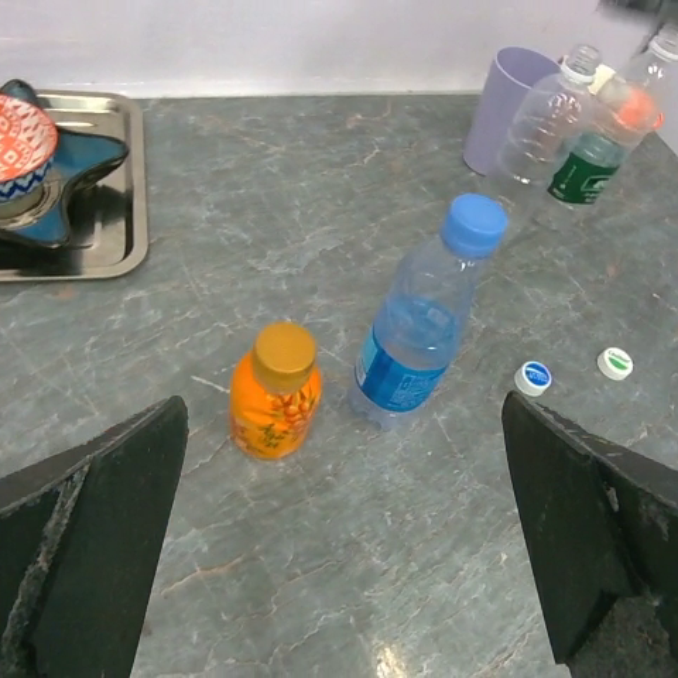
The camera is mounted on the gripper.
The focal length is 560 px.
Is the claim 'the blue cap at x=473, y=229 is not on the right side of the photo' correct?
no

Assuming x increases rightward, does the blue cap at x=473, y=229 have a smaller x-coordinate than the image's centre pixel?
no

